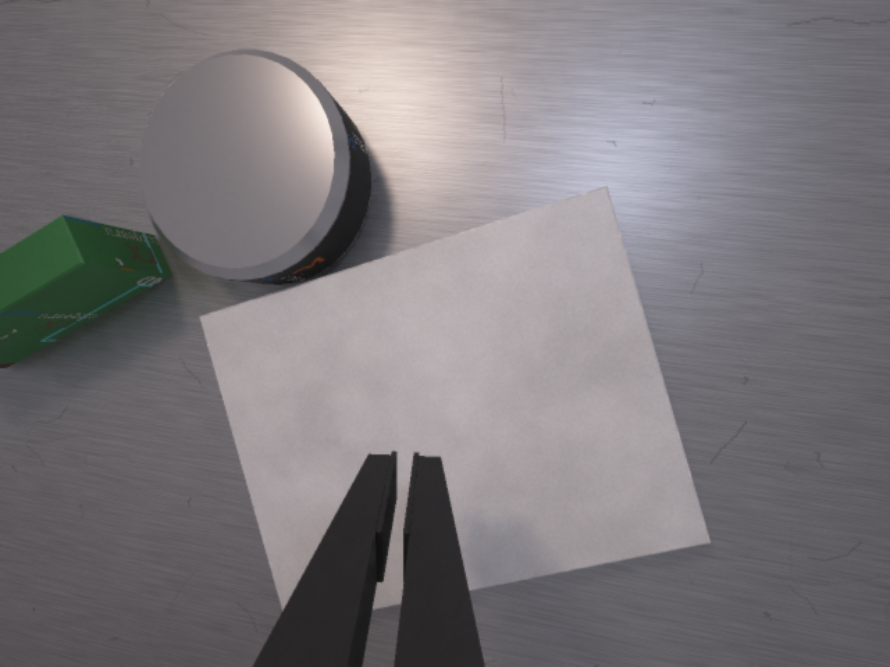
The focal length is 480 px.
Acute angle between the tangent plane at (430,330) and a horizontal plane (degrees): 0
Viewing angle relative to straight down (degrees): 9
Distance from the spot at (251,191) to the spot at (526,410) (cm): 12.8
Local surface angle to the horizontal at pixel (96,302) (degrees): 90
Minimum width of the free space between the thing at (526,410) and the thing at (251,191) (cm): 0.5
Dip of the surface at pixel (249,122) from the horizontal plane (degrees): 0
